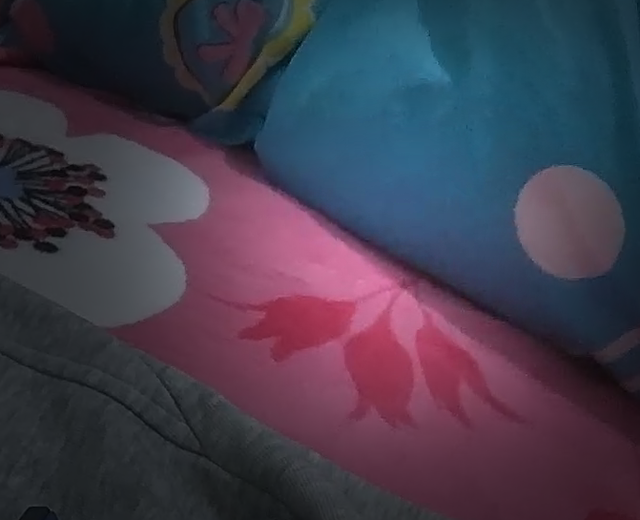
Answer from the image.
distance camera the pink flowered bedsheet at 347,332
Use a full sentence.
The distance between the lens and the pink flowered bedsheet at 347,332 is 33.2cm.
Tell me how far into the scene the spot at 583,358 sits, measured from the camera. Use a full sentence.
The camera is separated from the spot at 583,358 by 41.3cm.
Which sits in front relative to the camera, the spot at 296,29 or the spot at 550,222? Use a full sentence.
Between the spot at 296,29 and the spot at 550,222, the one closer to the camera is the spot at 550,222.
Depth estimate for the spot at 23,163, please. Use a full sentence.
In this image, the depth of the spot at 23,163 is roughly 35.4cm.
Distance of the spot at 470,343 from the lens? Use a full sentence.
The spot at 470,343 appears at a camera distance of 37.3cm.
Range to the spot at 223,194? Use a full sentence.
The spot at 223,194 lies at roughly 41.4cm from the camera.
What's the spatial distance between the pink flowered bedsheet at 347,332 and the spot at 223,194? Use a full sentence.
The straight-line distance between the pink flowered bedsheet at 347,332 and the spot at 223,194 is 12.9cm.
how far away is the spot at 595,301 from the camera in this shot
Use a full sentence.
Looking through the camera, the spot at 595,301 is about 36.6cm away.
